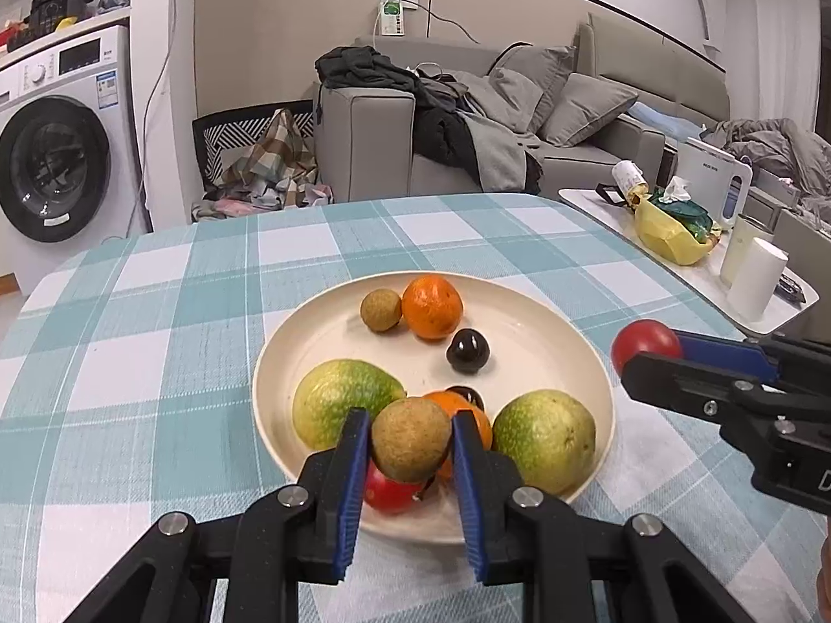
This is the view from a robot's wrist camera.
1. Determine the physical width of the small round brown fruit near column 380, row 310. I need it in meters.
Something like 0.027 meters.
2. Determine the distance from the plate near column 538, row 350 to the tomato near column 646, row 336. I need it in meters.
I get 0.121 meters.
